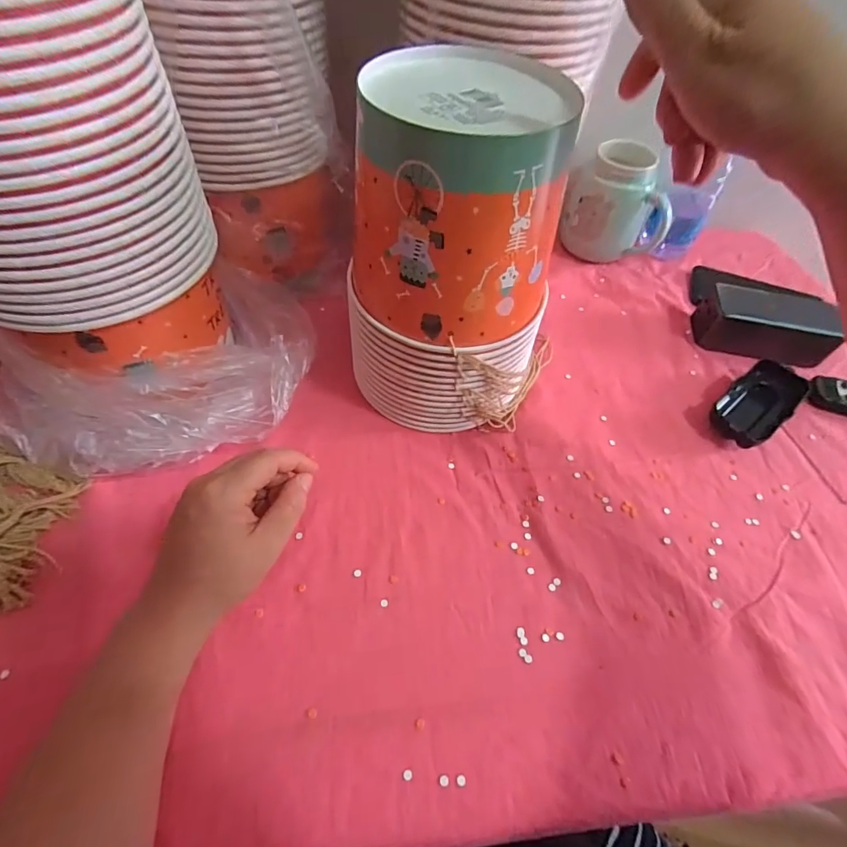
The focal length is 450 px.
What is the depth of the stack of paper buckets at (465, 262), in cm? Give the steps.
Opposite edges: (473, 45), (456, 432)
Real span ≈ 30.2 cm
Span in the image = √((473 - 456)² + (432 - 45)²) = 387 px
Distance from the camera = focal length × real span / span in the image = 450 × 30.2 / 387 = 35.1 cm
